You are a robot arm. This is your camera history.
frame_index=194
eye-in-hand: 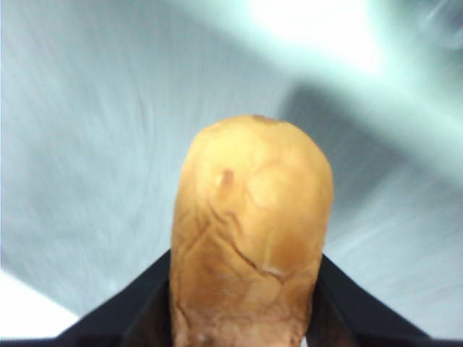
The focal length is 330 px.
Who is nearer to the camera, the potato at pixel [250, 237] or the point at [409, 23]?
the potato at pixel [250, 237]
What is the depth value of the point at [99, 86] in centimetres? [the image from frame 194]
18.8 cm
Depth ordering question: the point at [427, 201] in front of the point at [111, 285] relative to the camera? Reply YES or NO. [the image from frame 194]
YES
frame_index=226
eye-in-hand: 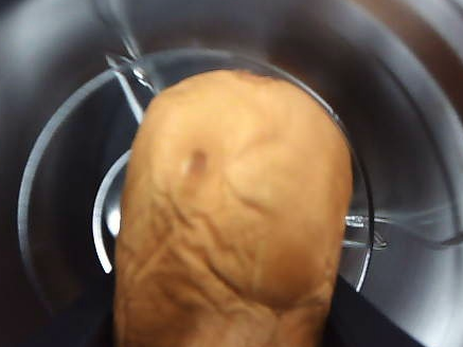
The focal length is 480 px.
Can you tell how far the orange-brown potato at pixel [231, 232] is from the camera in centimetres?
8.5 cm
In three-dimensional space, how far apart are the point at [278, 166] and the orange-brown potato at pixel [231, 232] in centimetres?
1.5 cm
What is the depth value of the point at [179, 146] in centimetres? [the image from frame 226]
9.2 cm
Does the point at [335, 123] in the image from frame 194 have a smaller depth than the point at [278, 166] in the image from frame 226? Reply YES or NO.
NO
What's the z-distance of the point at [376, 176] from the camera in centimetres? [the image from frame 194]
17.4 cm
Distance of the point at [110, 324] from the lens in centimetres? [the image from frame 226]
8.9 cm
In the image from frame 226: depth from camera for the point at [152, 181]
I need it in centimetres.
9.2 cm
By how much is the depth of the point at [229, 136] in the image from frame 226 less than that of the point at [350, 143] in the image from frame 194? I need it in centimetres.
8.2 cm
